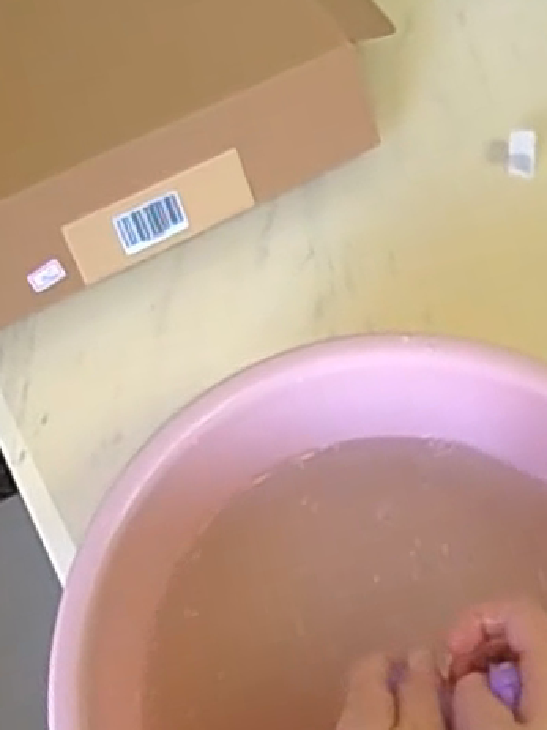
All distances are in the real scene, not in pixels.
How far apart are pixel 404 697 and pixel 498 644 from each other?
0.163 feet

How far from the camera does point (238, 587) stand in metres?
0.59

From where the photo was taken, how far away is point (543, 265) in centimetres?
74.0

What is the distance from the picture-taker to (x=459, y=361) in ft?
1.85

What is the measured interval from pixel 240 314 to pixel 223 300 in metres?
0.02

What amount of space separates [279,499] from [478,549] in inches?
4.64

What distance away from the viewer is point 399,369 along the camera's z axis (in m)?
0.57

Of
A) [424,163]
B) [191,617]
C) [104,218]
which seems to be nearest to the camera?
[191,617]

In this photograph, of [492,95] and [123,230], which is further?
[492,95]

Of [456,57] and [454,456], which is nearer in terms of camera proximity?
[454,456]

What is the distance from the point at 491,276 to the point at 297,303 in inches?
5.58

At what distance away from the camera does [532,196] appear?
76.6 centimetres

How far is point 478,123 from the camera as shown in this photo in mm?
797

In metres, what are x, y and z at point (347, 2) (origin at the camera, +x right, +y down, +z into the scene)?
(0.056, -0.275, 0.751)

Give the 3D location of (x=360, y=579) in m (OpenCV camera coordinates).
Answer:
(0.050, 0.124, 0.600)

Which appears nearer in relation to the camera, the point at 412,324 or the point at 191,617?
the point at 191,617

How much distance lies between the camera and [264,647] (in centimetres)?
58.5

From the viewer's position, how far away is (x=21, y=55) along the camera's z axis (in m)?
0.70

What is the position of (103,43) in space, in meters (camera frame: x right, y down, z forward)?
(-0.124, -0.234, 0.714)

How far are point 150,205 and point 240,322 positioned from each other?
0.11 m

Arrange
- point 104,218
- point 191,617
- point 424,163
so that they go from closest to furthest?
point 191,617 → point 104,218 → point 424,163

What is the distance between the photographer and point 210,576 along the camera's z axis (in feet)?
1.94

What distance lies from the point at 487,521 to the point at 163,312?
27.3 centimetres
